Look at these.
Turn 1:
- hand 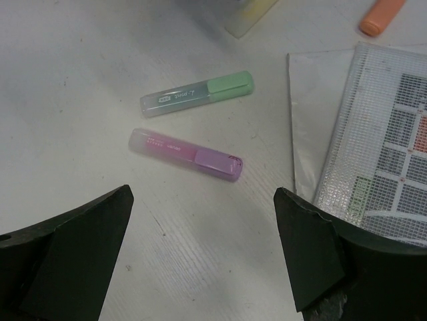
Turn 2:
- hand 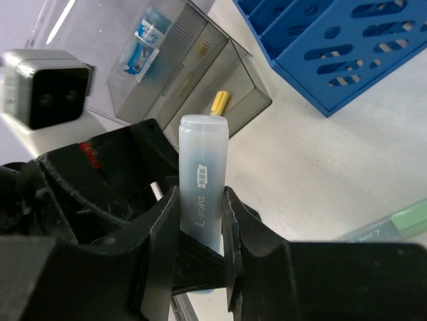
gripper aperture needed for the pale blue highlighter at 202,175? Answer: 22 mm or so.
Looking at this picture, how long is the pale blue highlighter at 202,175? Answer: Looks like 64 mm.
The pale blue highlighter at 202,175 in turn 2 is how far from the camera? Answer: Somewhere near 123 mm.
